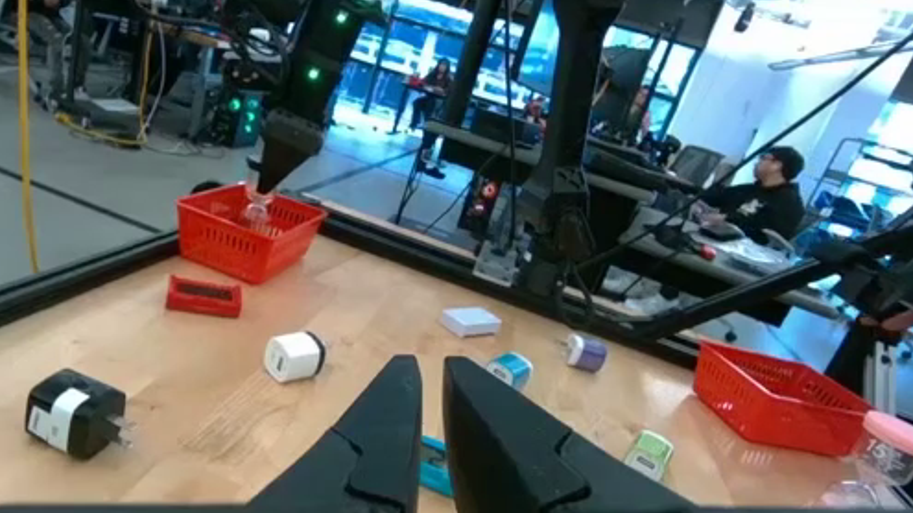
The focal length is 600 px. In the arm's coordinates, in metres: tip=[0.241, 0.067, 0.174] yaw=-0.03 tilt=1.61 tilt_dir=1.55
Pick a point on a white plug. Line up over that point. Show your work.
White plug: pixel (292, 360)
Going straight down, the gripper lands: below the image
Gap right in the image ≈ -0.031 m
Gap up in the image ≈ 0.292 m
Image right, in the arm's axes = (cos(yaw), sin(yaw)) = (cos(-0.03), sin(-0.03)) = (1.000, -0.030)
Image up, in the arm's axes = (-sin(yaw), cos(yaw)) = (0.030, 1.000)
Move = gap right × image right + gap up × image up = -0.031 × (1.000, -0.030) + 0.292 × (0.030, 1.000) = (-0.022, 0.293) m
Goal = tip + move = (0.241, 0.067) + (-0.022, 0.293) = (0.219, 0.360) m
Distance to move = √((-0.022)² + 0.293²) = 0.294 m
Already lined up (within 0.02 m)? 0.294 ≥ 0.02, so no
